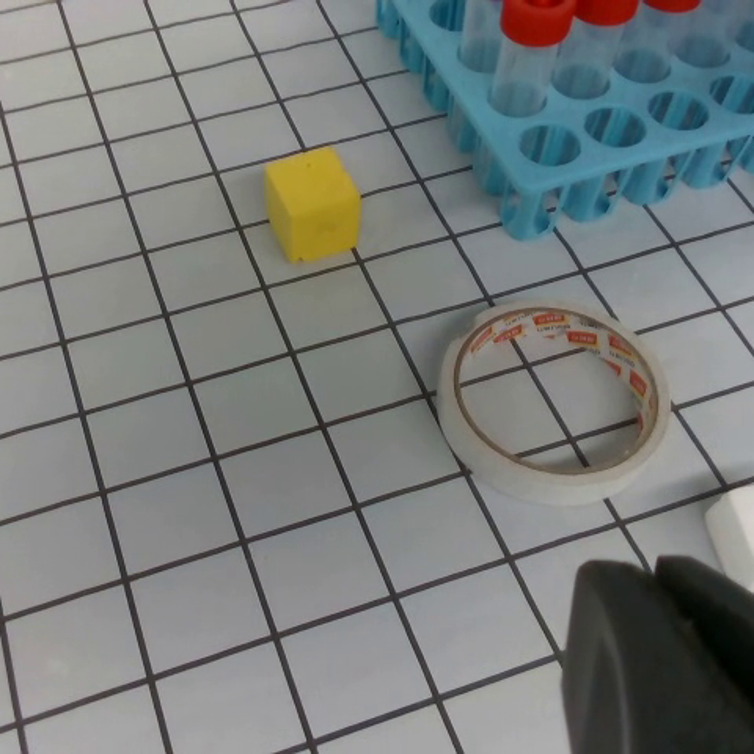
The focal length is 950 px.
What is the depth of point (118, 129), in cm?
52.8
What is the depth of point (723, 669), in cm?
8.9
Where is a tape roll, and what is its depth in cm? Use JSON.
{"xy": [512, 475], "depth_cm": 38.3}
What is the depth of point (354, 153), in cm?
51.4
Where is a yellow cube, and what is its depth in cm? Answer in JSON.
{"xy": [313, 197], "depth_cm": 44.6}
